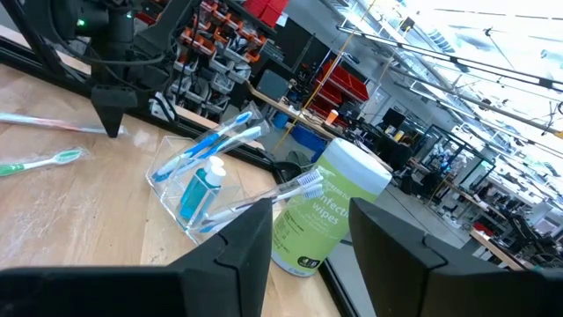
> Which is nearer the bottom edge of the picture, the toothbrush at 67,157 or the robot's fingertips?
the robot's fingertips
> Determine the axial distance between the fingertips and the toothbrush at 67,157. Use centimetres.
25.0 cm
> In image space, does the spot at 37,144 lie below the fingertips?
no
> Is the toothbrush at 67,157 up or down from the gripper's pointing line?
down
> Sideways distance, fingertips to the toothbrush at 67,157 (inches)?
11.6 in to the left
